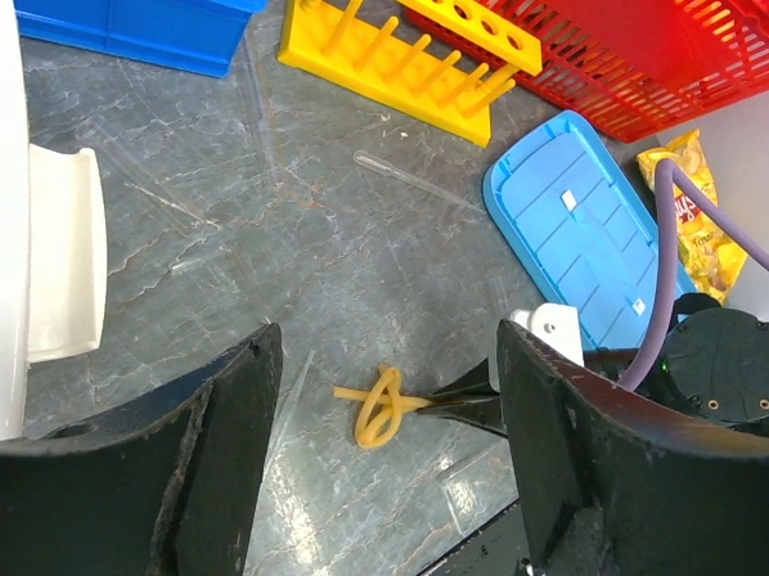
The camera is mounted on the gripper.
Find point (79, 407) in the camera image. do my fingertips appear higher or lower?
Higher.
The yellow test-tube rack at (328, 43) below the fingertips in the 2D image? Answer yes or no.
No.
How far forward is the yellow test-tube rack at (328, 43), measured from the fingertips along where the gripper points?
352 millimeters.
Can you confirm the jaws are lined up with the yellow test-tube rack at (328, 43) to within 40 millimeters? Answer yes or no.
No.
